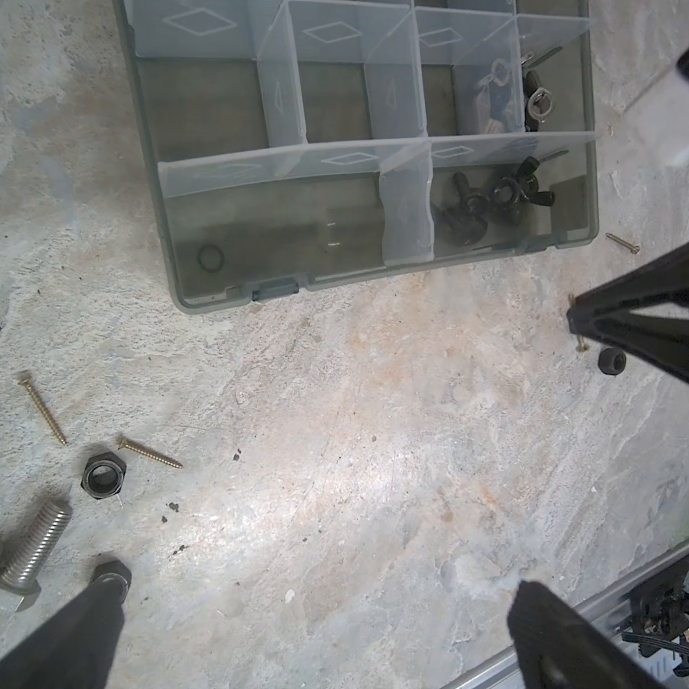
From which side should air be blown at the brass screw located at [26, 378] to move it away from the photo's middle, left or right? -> right
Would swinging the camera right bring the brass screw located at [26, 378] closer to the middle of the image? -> no
